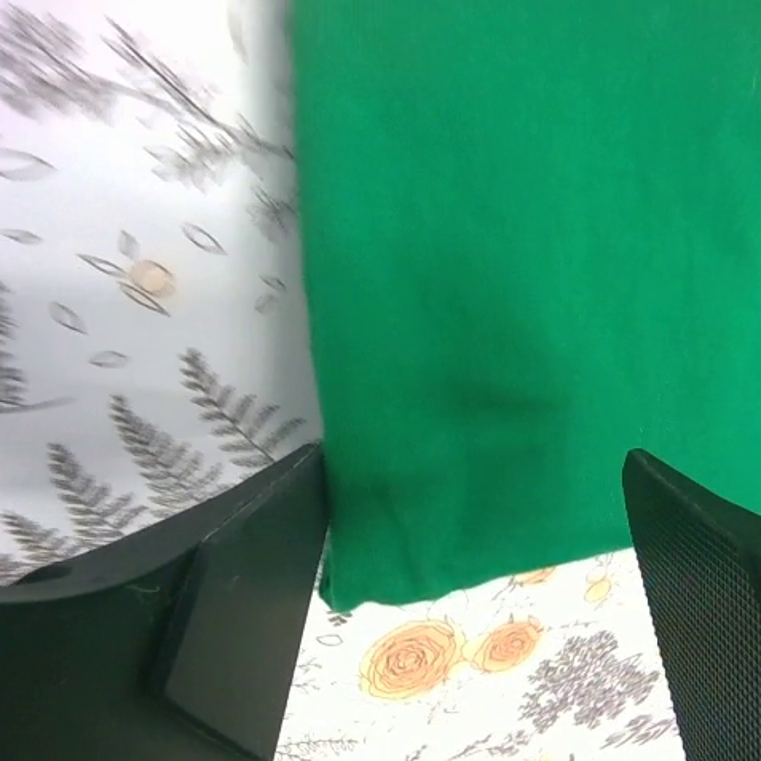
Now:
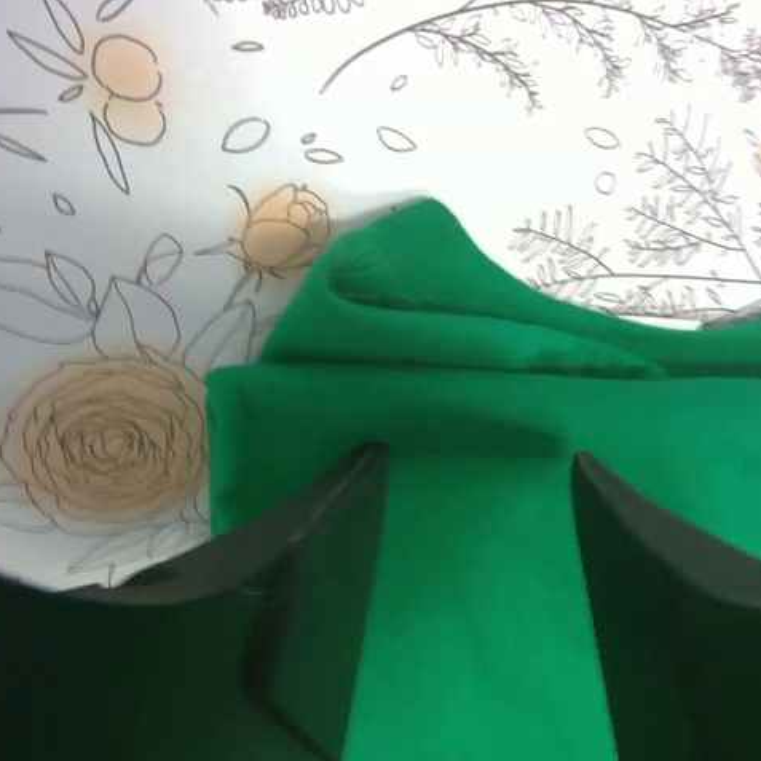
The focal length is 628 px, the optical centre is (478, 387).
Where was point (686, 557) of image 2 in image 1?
on the gripper
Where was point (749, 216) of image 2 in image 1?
out of view
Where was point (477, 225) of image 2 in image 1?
out of view
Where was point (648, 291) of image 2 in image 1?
out of view
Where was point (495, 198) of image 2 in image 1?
out of view
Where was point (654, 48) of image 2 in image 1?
out of view
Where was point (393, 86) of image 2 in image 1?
out of view
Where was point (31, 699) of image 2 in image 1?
on the gripper
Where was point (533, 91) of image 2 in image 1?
out of view
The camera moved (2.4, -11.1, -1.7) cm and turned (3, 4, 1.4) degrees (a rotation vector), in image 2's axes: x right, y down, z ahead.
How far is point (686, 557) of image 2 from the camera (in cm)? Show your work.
Match in image 1: it moves with the camera, so can't triangulate
Depth by eye: about 8.3 cm
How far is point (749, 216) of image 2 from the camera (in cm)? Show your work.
Match in image 1: out of view, so can't triangulate
Depth by eye: about 19.3 cm
